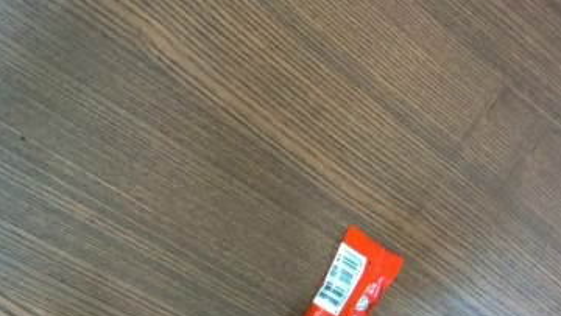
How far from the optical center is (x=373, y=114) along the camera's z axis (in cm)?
26.0

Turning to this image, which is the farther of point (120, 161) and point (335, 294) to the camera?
point (335, 294)

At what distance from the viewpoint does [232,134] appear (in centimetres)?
23.5

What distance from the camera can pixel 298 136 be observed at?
0.809 ft

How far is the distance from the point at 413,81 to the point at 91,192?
166mm

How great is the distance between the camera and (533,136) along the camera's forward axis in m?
0.296

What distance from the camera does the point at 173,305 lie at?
0.754ft

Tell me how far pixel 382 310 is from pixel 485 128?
0.109m

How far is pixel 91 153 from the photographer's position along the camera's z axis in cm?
21.2

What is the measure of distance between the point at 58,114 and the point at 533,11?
247 mm

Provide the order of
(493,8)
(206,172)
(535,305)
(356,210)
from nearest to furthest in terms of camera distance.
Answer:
1. (206,172)
2. (356,210)
3. (493,8)
4. (535,305)

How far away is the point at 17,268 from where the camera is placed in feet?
0.668

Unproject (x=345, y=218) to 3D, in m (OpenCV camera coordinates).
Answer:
(0.031, 0.030, 0.259)

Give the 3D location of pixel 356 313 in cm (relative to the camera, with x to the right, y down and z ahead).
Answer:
(3.7, 7.8, 25.7)

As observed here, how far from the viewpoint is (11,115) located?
0.199 meters

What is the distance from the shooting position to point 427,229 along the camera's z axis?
10.88 inches

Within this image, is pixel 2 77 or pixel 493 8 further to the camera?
pixel 493 8

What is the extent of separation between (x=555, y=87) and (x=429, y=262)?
117 mm

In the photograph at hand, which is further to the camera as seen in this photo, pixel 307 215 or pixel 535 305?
pixel 535 305

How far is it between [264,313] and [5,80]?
16.0 cm

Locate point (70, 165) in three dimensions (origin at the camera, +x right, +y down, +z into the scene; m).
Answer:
(-0.091, 0.003, 0.209)

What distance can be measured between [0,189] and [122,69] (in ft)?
0.241

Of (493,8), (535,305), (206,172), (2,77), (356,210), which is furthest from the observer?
(535,305)
